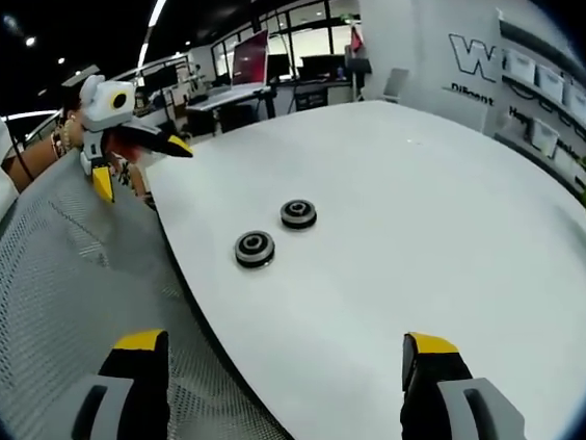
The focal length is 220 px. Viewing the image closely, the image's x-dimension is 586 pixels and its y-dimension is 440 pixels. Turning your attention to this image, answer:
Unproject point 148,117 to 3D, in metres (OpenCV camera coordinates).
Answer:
(-2.321, -1.694, 2.712)

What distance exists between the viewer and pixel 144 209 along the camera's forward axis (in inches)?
12.25

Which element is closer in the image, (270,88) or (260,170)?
(260,170)

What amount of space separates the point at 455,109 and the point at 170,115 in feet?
13.038

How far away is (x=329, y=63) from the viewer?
2294mm

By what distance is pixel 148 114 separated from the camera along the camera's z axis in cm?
274.6

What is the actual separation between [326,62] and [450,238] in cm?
297.6

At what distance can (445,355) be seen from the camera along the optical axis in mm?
63

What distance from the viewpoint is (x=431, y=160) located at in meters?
0.411

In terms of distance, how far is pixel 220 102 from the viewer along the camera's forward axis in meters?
0.620

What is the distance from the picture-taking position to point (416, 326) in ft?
0.517

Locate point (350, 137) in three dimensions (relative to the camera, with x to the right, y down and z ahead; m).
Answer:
(0.146, -0.207, 0.515)

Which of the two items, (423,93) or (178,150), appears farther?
(423,93)

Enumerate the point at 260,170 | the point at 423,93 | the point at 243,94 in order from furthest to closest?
the point at 423,93 > the point at 243,94 > the point at 260,170

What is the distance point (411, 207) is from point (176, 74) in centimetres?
374.6

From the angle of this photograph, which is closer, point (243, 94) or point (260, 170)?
point (260, 170)

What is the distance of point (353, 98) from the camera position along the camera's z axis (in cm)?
218.4

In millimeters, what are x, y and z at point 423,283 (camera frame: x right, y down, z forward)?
(134, 64, 191)

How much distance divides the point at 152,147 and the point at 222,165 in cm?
17.5

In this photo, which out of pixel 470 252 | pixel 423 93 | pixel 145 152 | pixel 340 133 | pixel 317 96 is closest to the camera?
pixel 470 252

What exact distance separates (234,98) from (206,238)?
574mm

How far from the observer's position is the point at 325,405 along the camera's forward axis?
117 mm

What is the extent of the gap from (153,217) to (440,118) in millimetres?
1173
